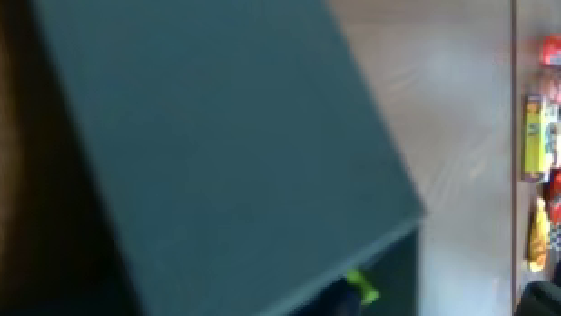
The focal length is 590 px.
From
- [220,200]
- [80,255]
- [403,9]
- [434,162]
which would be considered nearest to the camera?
[220,200]

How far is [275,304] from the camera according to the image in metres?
0.195

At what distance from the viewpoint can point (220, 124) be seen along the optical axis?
0.216 meters

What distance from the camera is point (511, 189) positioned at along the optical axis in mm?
965

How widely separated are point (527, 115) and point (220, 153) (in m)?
0.948

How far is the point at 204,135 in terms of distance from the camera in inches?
8.09

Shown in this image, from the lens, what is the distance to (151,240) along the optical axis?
0.543ft

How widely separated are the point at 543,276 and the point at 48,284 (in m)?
1.258

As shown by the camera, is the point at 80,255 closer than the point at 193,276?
No

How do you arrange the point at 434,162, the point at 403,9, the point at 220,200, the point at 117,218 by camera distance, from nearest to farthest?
the point at 117,218
the point at 220,200
the point at 403,9
the point at 434,162

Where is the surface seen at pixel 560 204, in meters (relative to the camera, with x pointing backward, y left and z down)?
(-1.219, -0.549, 0.088)

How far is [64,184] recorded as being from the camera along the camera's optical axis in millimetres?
216

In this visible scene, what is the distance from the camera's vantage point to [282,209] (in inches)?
8.68

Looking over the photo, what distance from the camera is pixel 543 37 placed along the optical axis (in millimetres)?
1188

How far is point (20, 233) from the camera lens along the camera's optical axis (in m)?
0.201

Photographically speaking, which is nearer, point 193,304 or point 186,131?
point 193,304

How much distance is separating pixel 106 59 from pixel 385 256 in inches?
7.76

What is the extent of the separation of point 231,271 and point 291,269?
1.23 inches

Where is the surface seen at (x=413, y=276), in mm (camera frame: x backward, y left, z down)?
(-321, -68, 61)

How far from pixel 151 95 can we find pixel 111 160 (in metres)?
0.035

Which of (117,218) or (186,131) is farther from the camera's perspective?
(186,131)

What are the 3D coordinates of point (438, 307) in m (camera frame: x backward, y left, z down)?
(-0.649, -0.164, 0.156)

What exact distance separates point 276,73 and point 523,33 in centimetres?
87.2
